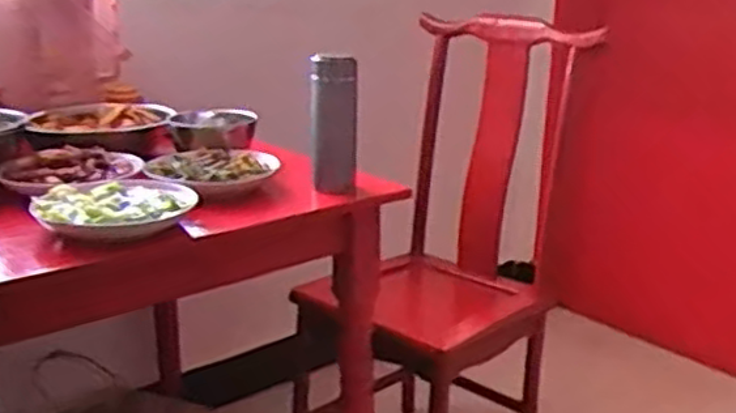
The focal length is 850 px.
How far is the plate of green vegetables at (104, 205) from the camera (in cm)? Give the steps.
Edges: (28, 208), (195, 207)
Actual span ~ 20.6 cm
Apparent span = sqrt((195 - 28)**2 + (208 - 207)**2) = 167 px
Depth = focal length * actual span / apparent span = 850 * 20.6 / 167 = 104.9 cm
